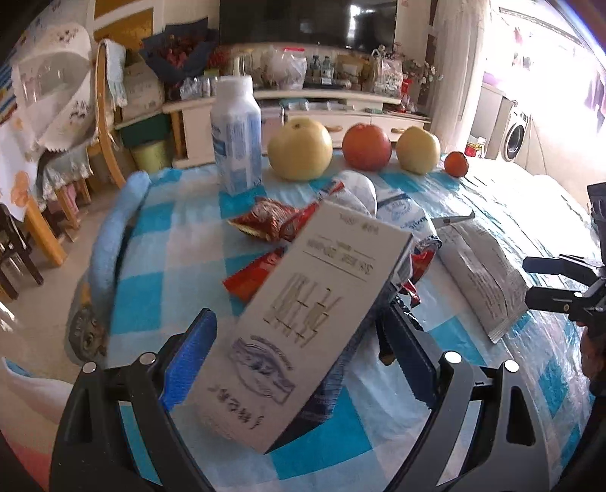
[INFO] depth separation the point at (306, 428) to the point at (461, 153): 25.3 cm.
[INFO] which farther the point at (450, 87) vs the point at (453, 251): The point at (450, 87).
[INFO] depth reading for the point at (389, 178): 31.3 cm.
